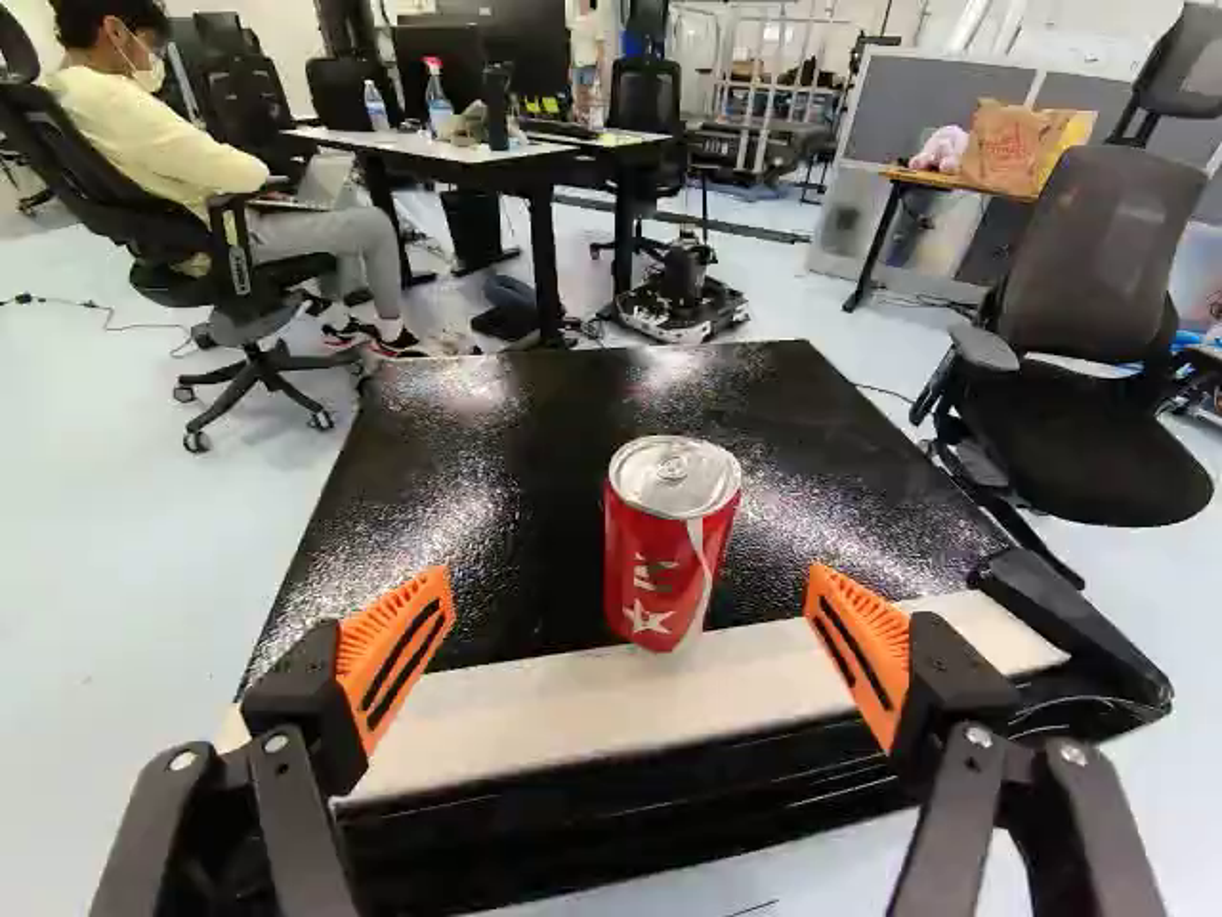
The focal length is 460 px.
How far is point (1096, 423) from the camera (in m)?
1.060
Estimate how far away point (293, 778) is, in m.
0.096
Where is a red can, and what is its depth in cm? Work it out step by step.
Location: (669, 545)
Endpoints: (604, 524), (721, 558)
Span in the image = sqrt((721 - 604)^2 + (558 - 524)^2) = 122 px
Physical span: about 5.2 cm
Distance from the camera = focal length * physical span / span in the image = 460 * 5.2 / 122 = 19.6 cm
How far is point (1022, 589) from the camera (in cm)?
26.4
